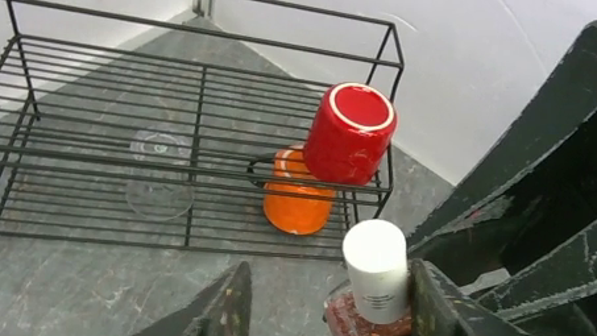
The red cup @ (353, 125) vs the white cylindrical cap @ (374, 241): smaller in real life is the white cylindrical cap.
For the white cylindrical cap @ (374, 241) to end up where the orange cup @ (305, 214) is, the camera-frame move is 5 cm to the left, 0 cm up and 53 cm forward.
Compared with the red cup @ (353, 125), the white cylindrical cap @ (374, 241) is, in distance from the camera, closer.
For the red cup @ (353, 125) versus the orange cup @ (305, 214) in the camera frame, the vertical direction is up.
